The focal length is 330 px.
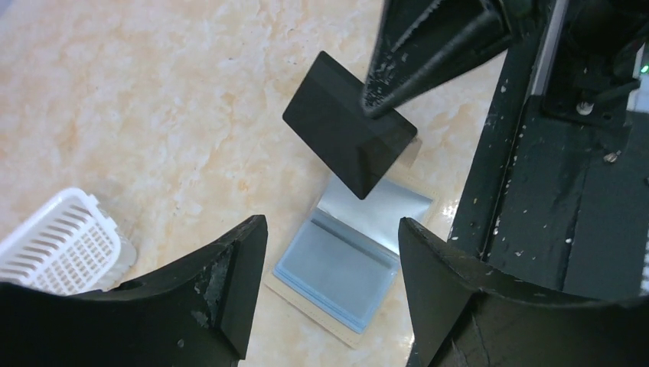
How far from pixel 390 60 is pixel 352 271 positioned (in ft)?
0.603

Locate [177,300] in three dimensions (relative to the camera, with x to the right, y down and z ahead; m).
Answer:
(-0.031, 0.023, 0.066)

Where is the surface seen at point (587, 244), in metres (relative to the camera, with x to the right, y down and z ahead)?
(0.218, 0.051, 0.277)

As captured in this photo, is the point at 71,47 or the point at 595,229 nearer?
the point at 595,229

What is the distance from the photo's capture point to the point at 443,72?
166 millimetres

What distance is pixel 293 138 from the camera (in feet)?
1.169

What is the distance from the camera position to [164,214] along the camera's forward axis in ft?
1.140

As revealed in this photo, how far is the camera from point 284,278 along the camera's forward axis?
0.302 metres

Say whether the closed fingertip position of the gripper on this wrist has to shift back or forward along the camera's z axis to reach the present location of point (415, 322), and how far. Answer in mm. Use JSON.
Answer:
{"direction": "back", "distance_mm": 33}

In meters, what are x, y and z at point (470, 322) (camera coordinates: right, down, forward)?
(0.030, 0.030, 0.071)

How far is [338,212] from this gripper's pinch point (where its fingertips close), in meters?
0.164

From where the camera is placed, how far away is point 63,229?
1.133 ft

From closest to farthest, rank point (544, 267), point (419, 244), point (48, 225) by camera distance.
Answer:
point (419, 244), point (544, 267), point (48, 225)

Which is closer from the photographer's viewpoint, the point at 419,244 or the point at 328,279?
the point at 419,244

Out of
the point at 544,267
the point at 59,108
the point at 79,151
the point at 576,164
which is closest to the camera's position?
the point at 544,267

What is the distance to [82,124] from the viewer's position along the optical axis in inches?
15.92

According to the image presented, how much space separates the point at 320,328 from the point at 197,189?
191 millimetres

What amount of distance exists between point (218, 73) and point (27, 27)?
329mm

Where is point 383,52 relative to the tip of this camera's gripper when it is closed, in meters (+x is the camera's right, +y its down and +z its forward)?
(0.029, -0.090, 0.029)

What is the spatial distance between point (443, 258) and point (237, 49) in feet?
1.295

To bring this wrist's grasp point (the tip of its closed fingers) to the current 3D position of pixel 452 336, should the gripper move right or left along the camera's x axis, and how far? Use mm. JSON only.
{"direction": "right", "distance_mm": 30}

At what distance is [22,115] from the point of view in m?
0.423

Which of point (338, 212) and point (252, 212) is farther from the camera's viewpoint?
point (252, 212)

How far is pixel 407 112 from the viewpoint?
13.67 inches

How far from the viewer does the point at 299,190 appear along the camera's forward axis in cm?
33.5

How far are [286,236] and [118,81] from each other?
12.16 inches

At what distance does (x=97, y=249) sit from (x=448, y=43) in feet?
1.237
